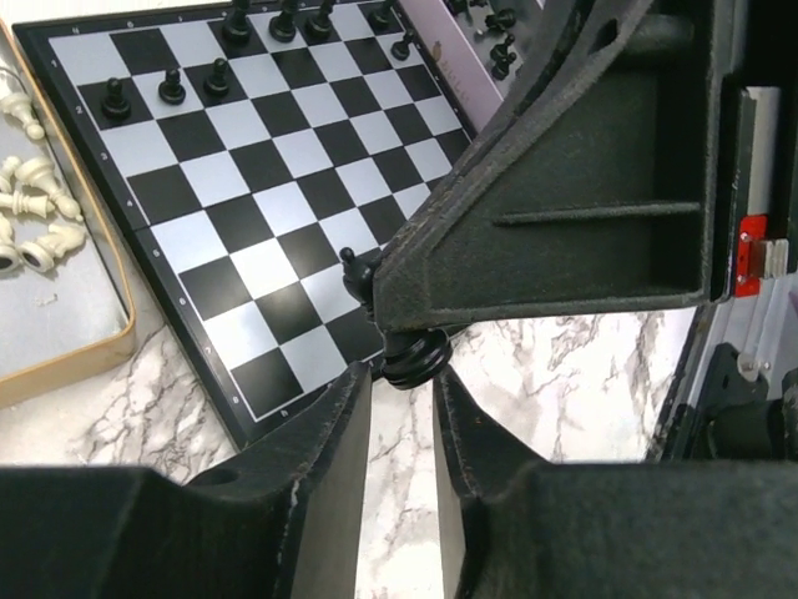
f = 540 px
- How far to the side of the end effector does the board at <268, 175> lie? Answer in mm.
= 94 to the left
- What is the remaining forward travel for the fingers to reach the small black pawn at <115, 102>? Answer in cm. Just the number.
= 21
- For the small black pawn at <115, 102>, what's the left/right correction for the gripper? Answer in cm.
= 17 to the left
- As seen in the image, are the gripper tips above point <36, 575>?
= yes
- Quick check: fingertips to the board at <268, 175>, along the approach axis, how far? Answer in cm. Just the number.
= 21
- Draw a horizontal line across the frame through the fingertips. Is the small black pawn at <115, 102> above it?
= yes
